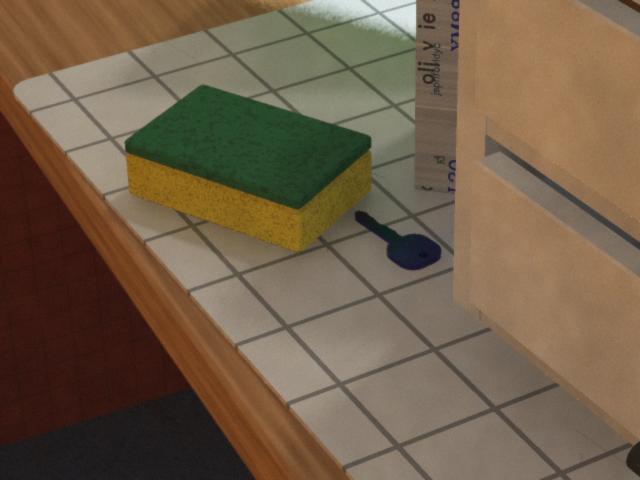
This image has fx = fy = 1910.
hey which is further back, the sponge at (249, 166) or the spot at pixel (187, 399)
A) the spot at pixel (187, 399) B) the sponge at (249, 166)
A
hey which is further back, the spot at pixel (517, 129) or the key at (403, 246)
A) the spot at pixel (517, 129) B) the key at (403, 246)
B
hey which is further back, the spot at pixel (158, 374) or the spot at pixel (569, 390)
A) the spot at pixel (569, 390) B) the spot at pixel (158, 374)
B
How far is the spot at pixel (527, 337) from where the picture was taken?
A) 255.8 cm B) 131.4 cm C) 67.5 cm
C
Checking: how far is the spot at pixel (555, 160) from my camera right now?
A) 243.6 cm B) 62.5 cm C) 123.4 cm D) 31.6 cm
B
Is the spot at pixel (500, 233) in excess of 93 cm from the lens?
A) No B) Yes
A
